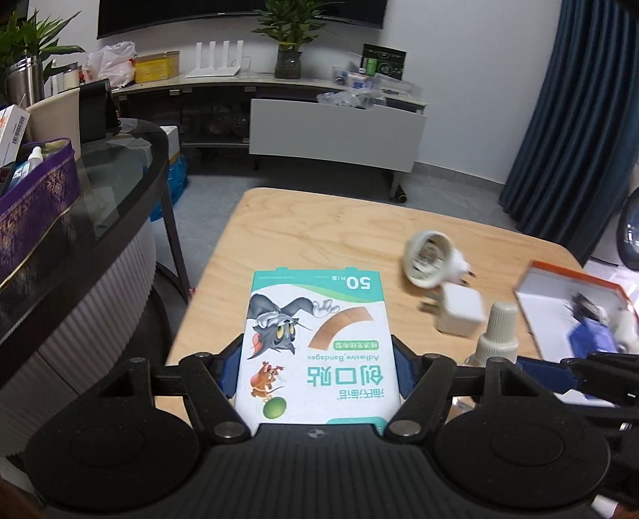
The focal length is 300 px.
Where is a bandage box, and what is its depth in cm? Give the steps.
Location: (316, 343)
Opposite edges: (241, 350), (392, 350)
Size in the image = 392 - 241 = 151 px
Actual size ≈ 6.7 cm
Depth = focal length · actual size / size in the image = 300 · 6.7 / 151 = 13.3 cm
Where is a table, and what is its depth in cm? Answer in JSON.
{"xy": [304, 236], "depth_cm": 33.2}
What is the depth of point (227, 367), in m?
0.113
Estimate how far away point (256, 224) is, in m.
0.336
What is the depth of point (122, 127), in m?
0.413
